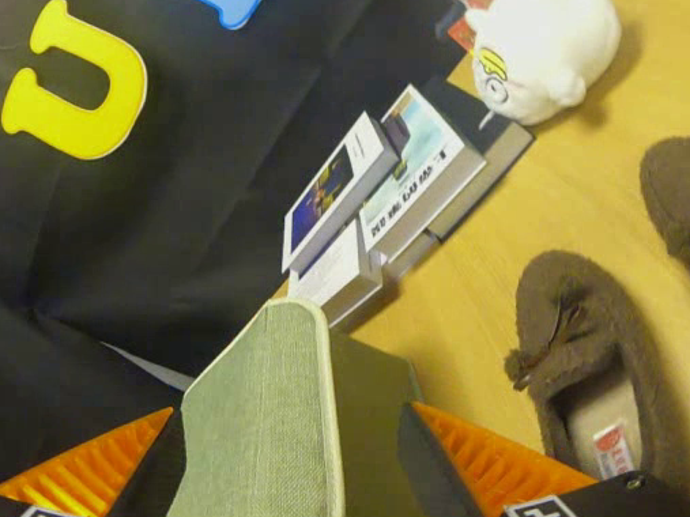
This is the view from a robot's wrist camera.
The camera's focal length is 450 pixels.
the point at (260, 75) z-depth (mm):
741
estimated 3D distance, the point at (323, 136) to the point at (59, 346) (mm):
861
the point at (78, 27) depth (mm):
633
